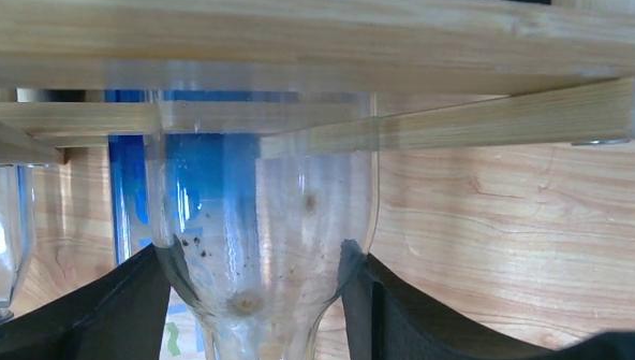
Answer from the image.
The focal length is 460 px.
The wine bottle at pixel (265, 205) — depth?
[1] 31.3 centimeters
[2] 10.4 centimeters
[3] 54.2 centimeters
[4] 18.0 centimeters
[2] 10.4 centimeters
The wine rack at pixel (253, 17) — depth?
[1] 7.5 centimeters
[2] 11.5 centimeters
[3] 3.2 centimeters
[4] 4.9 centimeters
[4] 4.9 centimeters
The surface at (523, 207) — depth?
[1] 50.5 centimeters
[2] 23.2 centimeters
[2] 23.2 centimeters
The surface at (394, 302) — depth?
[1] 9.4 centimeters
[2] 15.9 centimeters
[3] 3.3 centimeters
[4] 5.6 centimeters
[1] 9.4 centimeters
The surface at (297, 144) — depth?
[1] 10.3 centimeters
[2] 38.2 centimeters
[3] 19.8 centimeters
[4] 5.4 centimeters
[1] 10.3 centimeters
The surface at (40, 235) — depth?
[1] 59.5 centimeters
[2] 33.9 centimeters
[2] 33.9 centimeters
